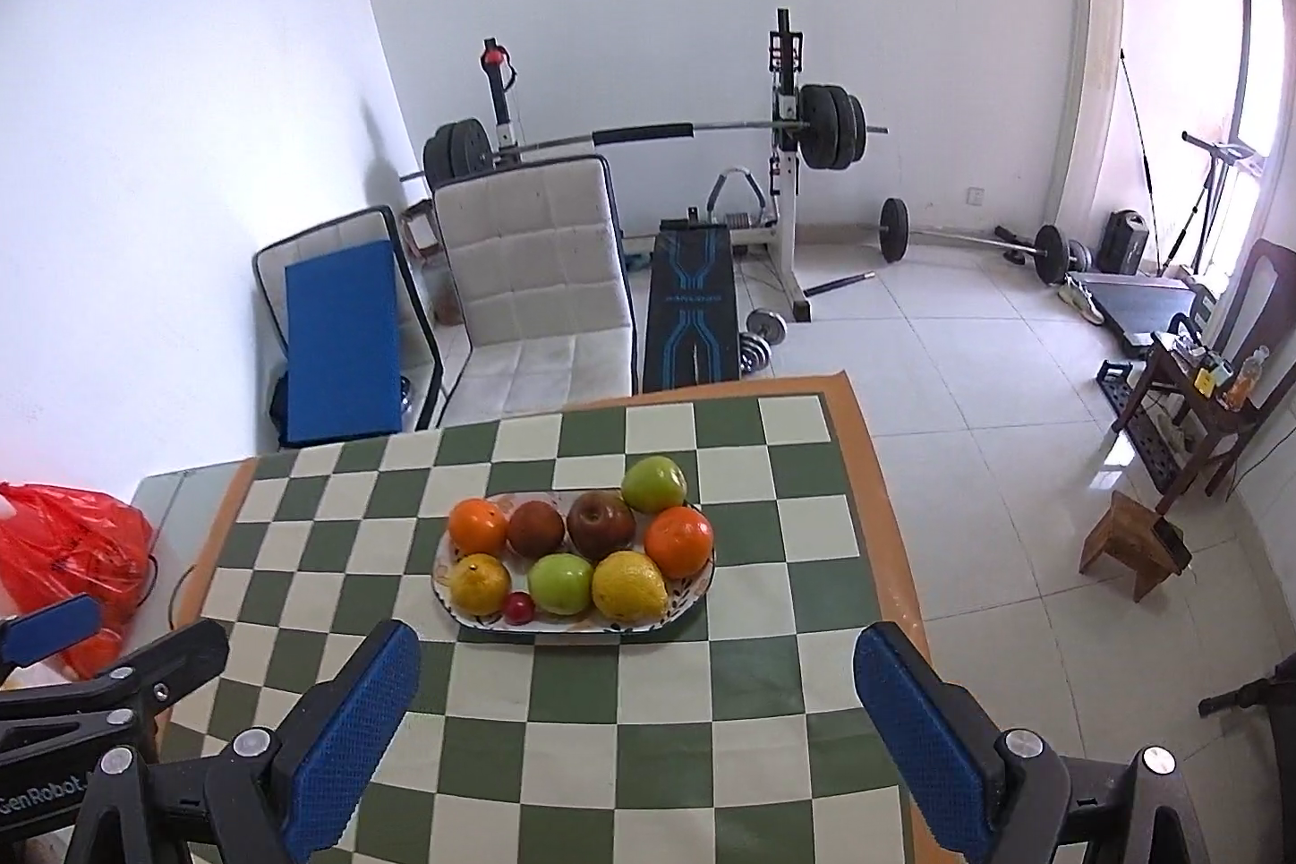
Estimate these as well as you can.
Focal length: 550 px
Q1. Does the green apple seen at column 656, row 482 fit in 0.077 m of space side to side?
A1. Yes.

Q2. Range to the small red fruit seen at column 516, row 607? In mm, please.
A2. 477 mm.

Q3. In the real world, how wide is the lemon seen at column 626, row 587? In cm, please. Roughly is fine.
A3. 6 cm.

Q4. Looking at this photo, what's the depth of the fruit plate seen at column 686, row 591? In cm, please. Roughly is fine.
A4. 49 cm.

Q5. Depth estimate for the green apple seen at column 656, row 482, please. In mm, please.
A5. 506 mm.

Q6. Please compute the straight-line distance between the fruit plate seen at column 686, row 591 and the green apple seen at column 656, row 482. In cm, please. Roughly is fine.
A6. 10 cm.

